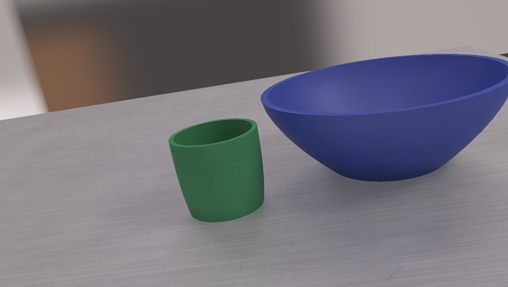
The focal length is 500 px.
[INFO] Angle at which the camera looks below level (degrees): 18
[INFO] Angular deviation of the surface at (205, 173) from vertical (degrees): 2
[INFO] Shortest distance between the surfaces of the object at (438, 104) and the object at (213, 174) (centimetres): 1
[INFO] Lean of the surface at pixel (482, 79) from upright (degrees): 26
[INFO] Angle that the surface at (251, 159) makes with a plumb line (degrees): 2
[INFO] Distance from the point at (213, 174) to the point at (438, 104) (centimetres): 12
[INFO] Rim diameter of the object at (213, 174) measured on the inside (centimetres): 5
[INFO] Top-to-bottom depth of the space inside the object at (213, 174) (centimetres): 4
